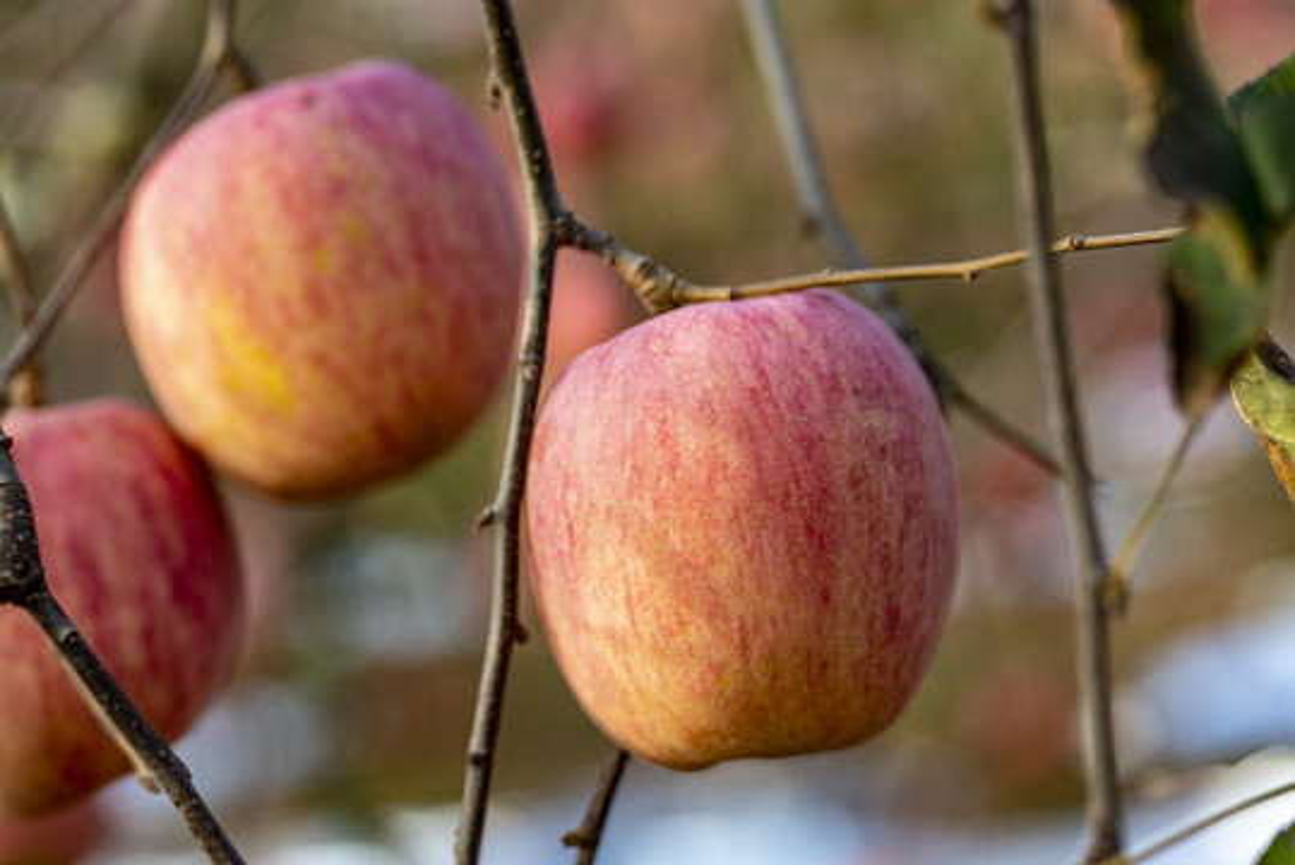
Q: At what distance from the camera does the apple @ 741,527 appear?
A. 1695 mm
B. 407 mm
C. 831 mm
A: B
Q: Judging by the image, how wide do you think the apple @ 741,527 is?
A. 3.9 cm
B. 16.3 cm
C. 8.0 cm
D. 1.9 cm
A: C
